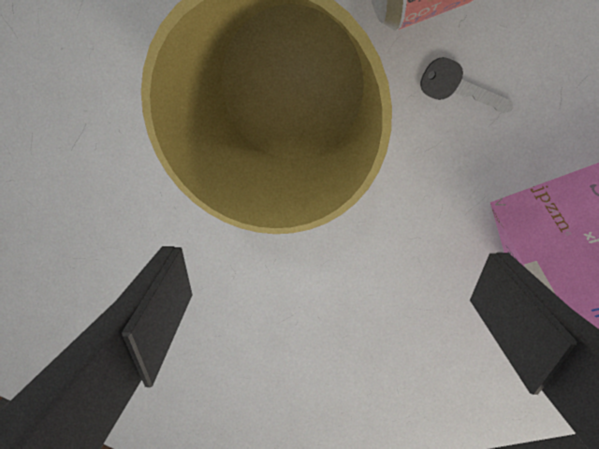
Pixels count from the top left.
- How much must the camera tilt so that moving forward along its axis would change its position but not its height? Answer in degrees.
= 56
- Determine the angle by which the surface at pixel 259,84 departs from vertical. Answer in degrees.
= 90
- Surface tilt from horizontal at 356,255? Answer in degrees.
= 0
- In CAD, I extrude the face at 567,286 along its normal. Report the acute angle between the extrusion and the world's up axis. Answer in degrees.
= 52
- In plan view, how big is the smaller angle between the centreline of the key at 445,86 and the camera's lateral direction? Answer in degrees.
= 19
